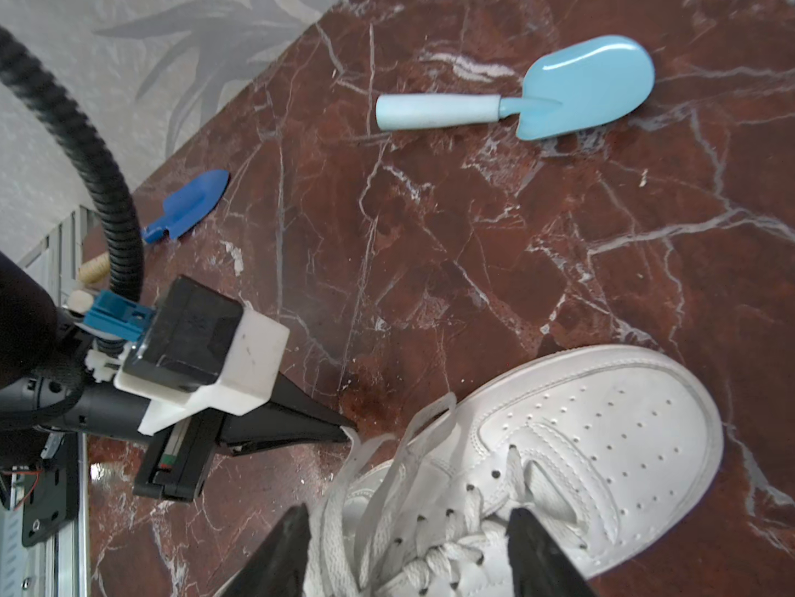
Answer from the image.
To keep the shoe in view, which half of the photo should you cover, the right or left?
left

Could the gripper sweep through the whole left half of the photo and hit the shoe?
no

